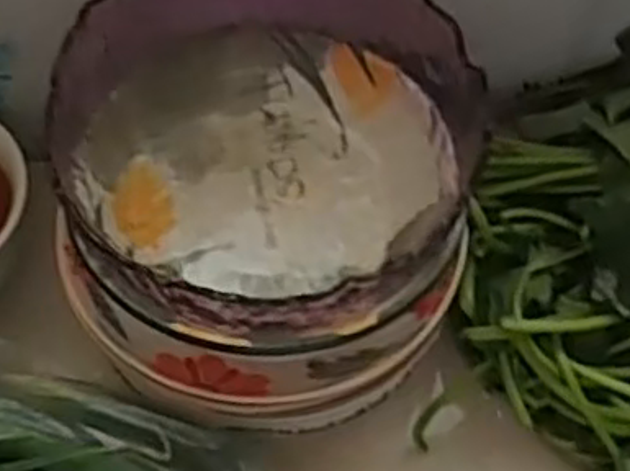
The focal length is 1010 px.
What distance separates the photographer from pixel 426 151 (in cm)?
49.0

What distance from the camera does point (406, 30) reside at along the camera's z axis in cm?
48.2

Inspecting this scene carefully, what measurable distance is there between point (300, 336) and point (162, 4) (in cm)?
18.2

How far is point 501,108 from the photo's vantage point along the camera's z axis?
2.012ft

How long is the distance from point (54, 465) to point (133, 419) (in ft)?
0.171

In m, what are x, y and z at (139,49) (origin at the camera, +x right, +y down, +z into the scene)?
(-0.087, -0.092, 0.498)

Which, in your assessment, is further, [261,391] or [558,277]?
[558,277]

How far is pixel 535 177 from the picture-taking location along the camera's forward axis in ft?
1.825

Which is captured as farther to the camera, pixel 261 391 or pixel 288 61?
pixel 288 61

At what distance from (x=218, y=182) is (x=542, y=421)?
21.2 cm

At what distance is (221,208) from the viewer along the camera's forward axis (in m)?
0.519

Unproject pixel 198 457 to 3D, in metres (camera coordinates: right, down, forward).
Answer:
(-0.053, 0.101, 0.458)

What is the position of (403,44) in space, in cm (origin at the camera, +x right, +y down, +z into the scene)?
(4.3, -9.2, 48.9)

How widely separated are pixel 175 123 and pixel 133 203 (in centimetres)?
5.6

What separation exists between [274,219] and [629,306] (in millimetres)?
184

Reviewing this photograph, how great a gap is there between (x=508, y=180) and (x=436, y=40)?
0.117 metres

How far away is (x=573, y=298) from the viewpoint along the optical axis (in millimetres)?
518

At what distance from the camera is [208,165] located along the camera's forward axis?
52.9 centimetres

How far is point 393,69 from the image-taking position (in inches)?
19.99

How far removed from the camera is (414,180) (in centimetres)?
48.8
